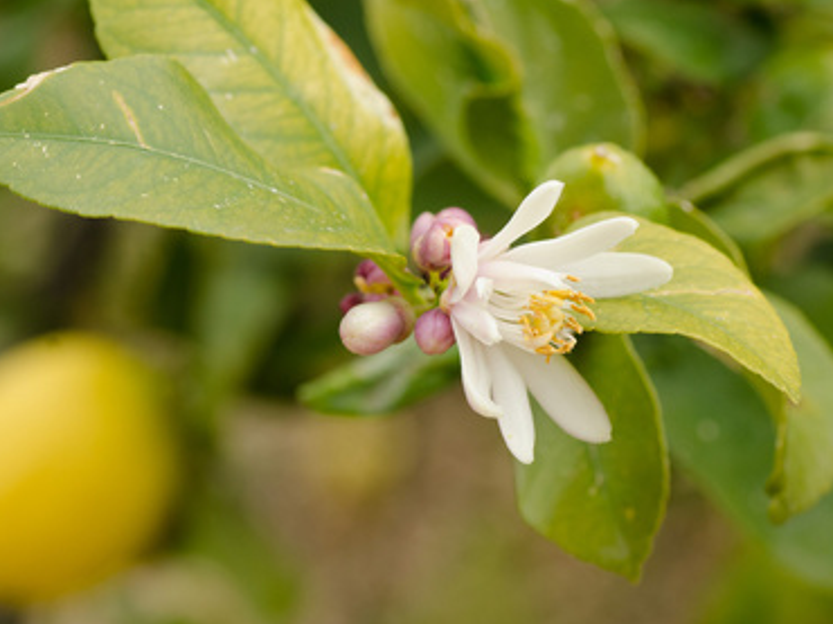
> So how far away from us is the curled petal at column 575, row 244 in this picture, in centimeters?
23.3
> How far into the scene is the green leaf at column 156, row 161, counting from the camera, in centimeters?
22.6
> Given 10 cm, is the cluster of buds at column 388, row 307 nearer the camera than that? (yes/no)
no
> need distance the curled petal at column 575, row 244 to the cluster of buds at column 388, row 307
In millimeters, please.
31
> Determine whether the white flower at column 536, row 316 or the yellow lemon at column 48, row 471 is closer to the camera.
white flower
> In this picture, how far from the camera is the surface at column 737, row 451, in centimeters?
32.2
